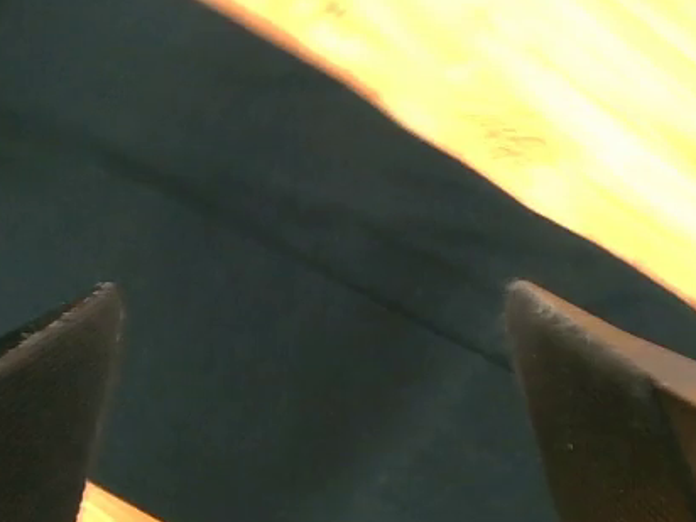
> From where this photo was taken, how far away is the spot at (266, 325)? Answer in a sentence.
From the lens, the spot at (266, 325) is about 27.7 cm away.
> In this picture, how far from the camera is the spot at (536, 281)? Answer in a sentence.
Seen from the camera, the spot at (536, 281) lies at a depth of 30.3 cm.
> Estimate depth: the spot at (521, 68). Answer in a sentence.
The spot at (521, 68) is at a depth of 31.1 cm.
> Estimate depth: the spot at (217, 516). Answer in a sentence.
The distance from the camera to the spot at (217, 516) is 26.8 cm.
